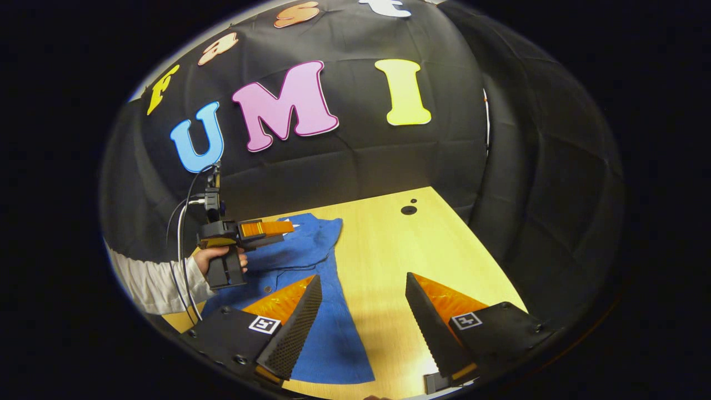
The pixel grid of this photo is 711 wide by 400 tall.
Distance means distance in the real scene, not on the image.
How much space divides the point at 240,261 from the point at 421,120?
0.695 m

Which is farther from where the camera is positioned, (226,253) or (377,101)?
(377,101)

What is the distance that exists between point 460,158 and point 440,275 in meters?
0.551

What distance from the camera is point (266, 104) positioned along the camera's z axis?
46.4cm

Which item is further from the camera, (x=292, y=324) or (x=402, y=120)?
(x=402, y=120)

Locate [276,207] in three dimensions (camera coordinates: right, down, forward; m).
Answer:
(-0.358, 0.014, 0.731)

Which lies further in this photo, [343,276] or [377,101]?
[377,101]

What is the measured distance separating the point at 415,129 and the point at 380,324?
64.9 cm

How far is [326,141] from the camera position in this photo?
570 mm

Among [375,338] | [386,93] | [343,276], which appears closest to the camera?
[375,338]

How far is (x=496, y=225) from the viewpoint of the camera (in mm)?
659

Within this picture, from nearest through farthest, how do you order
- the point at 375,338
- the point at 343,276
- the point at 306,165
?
the point at 375,338 → the point at 343,276 → the point at 306,165

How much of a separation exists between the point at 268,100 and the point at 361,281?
0.685 m

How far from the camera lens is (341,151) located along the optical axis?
597mm

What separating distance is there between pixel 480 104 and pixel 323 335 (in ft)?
3.148

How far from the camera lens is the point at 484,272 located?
283 millimetres

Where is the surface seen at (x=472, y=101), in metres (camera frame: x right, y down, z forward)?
(0.460, -0.468, 0.477)

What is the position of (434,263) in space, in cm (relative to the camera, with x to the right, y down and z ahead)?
(17.5, 15.1, 35.5)

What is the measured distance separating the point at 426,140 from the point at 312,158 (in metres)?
0.426

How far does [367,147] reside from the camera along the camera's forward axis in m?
0.592

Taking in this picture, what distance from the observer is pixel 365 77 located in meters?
0.439

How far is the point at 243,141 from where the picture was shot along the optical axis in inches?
21.40

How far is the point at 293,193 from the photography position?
692 millimetres
